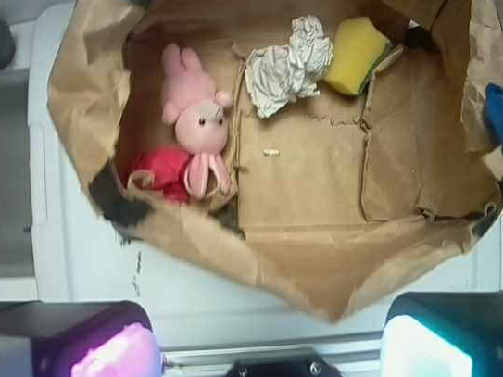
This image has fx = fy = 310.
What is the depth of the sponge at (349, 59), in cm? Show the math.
Actual size ~ 5.3 cm
Edges: (331, 86), (373, 25)
Size in pixels = sqrt((373 - 331)**2 + (86 - 25)**2) = 74 px
Depth = focal length * actual size / size in pixels = 310 * 5.3 / 74 = 22.2 cm
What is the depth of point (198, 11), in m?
0.23
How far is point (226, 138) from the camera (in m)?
0.23
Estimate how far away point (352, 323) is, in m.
0.26
